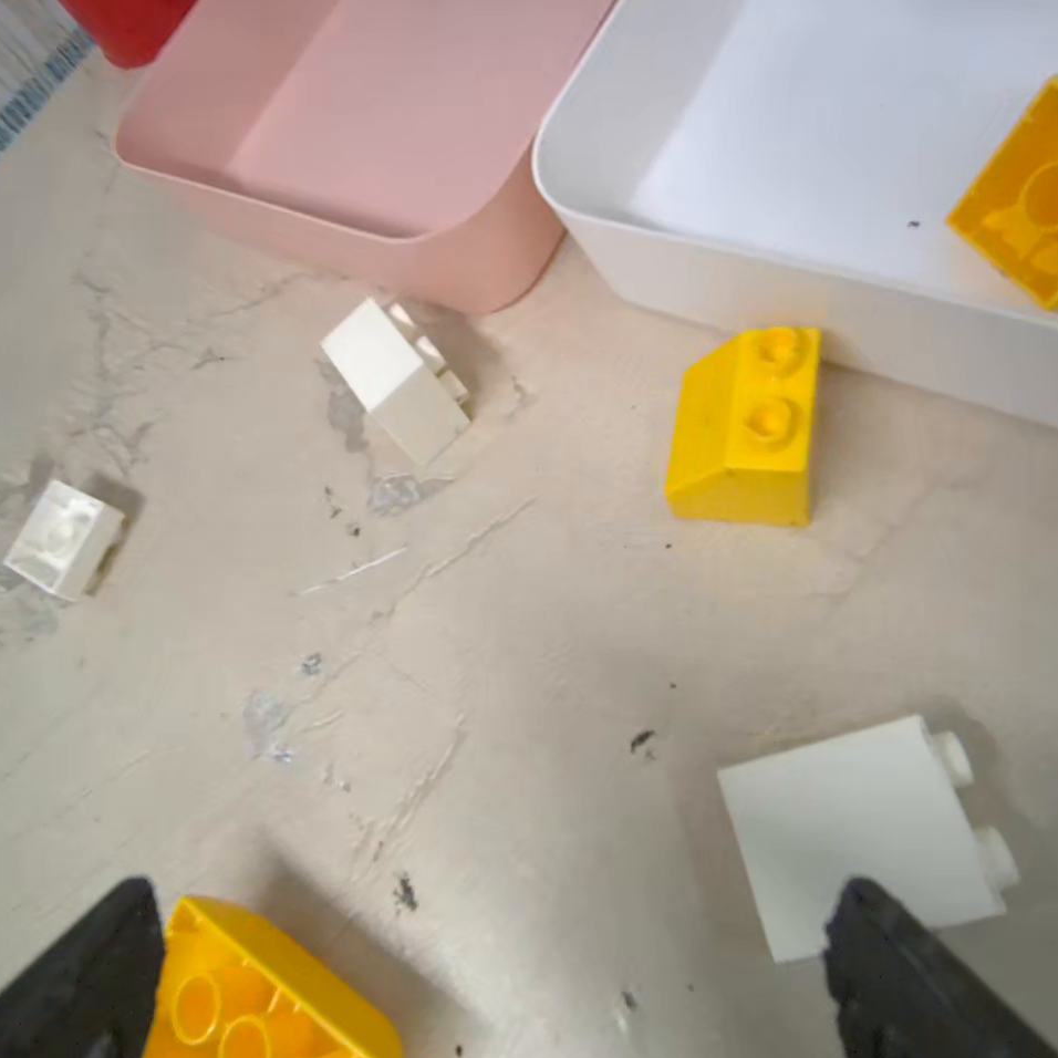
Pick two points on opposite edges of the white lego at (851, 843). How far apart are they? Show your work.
Actual size ≈ 3.9 cm
Edge pixels: (746, 873), (967, 812)
Size in the image = √((967 - 746)² + (873 - 812)²) = 229 px
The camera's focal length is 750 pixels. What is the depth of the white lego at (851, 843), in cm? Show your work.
Distance from the camera = focal length · actual size / size in the image = 750 · 3.9 / 229 = 12.8 cm
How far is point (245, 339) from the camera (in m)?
0.273
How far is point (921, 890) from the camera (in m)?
0.127
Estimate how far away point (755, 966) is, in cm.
14.5
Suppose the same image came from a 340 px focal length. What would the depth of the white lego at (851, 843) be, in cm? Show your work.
Distance from the camera = focal length · actual size / size in the image = 340 · 3.9 / 229 = 5.8 cm
